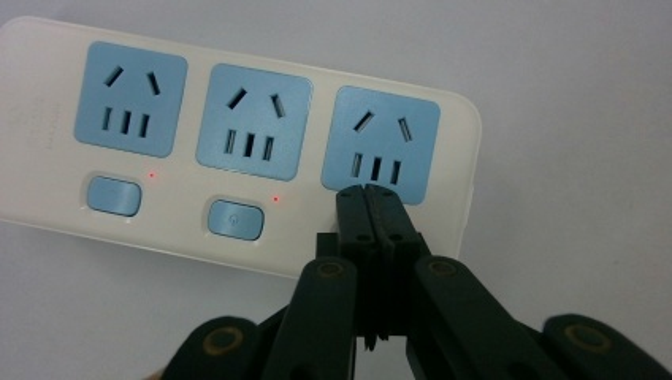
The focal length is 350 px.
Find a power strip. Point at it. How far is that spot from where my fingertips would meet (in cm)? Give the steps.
Where the fingertips would meet: pixel (365, 213), depth ~ 11.4 cm
Power strip: pixel (183, 148), depth ~ 11.4 cm
Forward = object depth - fingertip depth = 11.4 - 11.4 = 0.0 cm
Right of the fingertips ~ -6.0 cm
Down from the fingertips ~ -2.1 cm
Distance = sqrt(forward**2 + right**2 + down**2) = sqrt(0.0**2 + (-6.0)**2 + (-2.1)**2) = 6.4 cm
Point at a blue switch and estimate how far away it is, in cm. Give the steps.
Location: (114, 195)
Edges: (87, 191), (140, 201)
Apparent size = sqrt((140 - 87)**2 + (201 - 191)**2) = 54 px
Real size ~ 1.8 cm
Depth = focal length * real size / apparent size = 350 * 1.8 / 54 = 11.7 cm
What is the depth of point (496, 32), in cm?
14.2
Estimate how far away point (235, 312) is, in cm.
14.3
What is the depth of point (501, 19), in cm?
14.2
